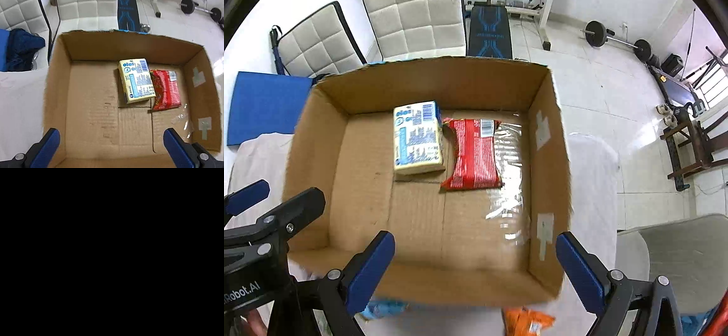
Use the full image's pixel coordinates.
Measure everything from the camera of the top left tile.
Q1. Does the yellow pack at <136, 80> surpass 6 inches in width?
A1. No

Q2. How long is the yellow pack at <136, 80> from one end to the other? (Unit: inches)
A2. Best guess, 3.9 inches.

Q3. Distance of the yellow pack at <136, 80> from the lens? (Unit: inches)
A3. It's roughly 11.1 inches from the lens.

